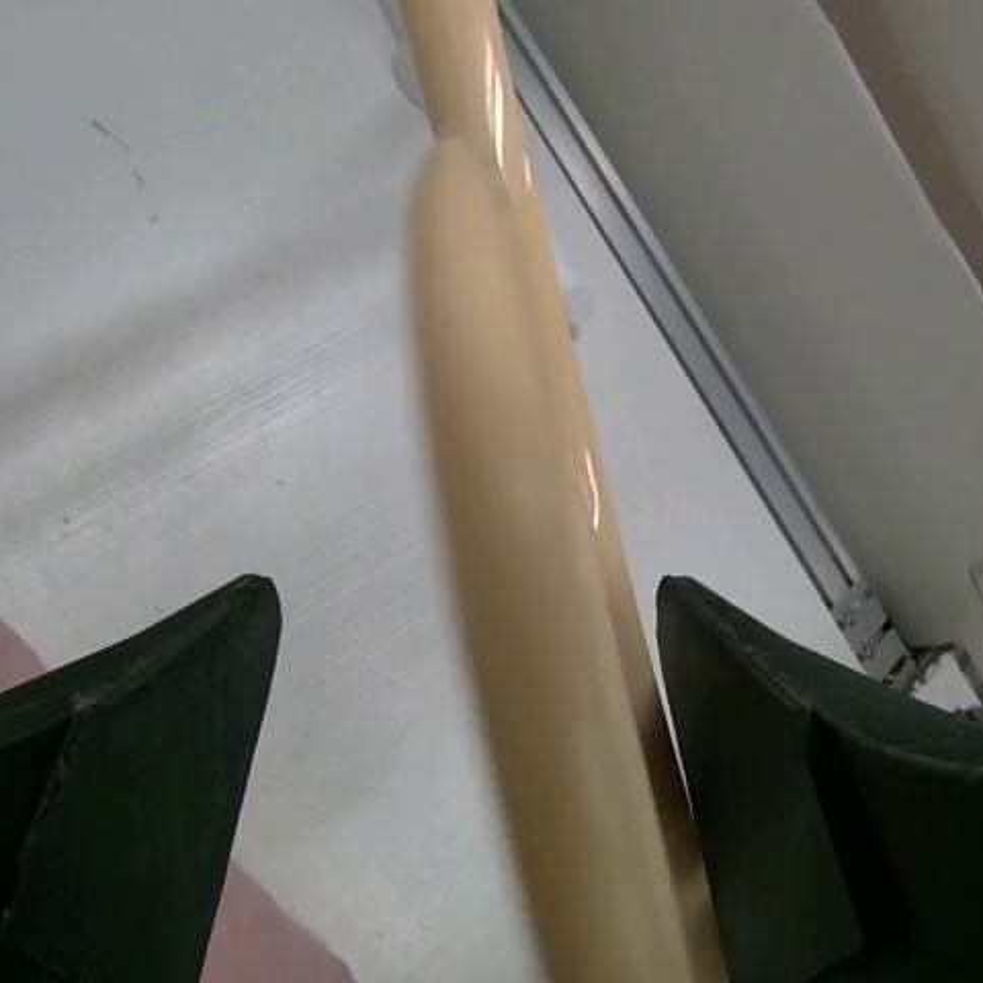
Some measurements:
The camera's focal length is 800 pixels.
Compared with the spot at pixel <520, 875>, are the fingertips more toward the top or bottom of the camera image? Top
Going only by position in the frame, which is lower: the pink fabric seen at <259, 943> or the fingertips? The pink fabric seen at <259, 943>
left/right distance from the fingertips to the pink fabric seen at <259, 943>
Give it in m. Left: 0.097 m
